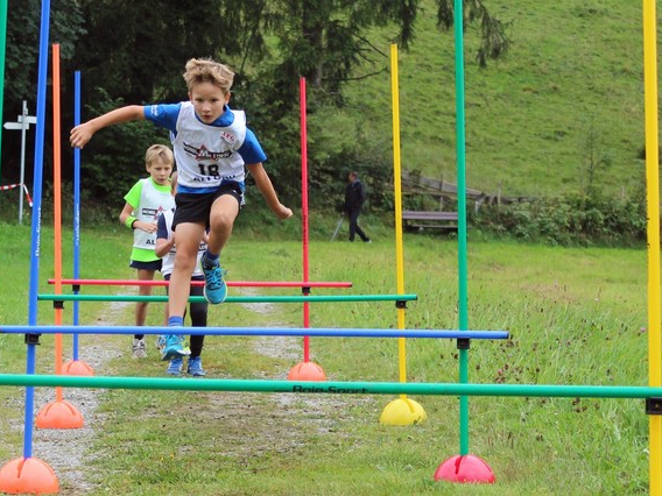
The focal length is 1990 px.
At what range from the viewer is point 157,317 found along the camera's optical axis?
73.5ft

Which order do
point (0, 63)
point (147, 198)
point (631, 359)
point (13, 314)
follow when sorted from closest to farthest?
point (0, 63)
point (631, 359)
point (147, 198)
point (13, 314)

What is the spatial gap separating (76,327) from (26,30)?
129ft

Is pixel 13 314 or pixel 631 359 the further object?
pixel 13 314

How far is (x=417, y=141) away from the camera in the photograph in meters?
70.3

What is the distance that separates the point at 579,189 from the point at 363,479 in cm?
5419

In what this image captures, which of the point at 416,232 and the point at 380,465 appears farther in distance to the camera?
the point at 416,232

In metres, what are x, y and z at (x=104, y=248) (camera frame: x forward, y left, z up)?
(37.45, 4.26, -0.01)

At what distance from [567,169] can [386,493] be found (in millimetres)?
61737

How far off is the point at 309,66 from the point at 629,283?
19.4 metres

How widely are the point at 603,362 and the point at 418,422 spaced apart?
1.75 m

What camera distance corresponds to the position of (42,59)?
10023 millimetres

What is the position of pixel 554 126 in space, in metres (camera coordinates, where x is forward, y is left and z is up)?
(78.22, -8.78, 4.79)

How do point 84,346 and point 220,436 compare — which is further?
point 84,346

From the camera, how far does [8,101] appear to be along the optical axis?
2012 inches

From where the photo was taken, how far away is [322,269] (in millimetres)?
29649

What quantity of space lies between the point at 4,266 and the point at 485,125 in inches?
1912

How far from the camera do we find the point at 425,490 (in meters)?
8.85

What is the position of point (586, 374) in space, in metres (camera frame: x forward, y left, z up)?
(12.35, -1.59, -0.79)

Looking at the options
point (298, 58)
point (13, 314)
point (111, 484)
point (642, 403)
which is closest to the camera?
point (111, 484)

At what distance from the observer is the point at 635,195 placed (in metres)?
60.1

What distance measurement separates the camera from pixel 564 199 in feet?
192

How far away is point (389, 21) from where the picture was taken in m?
55.2
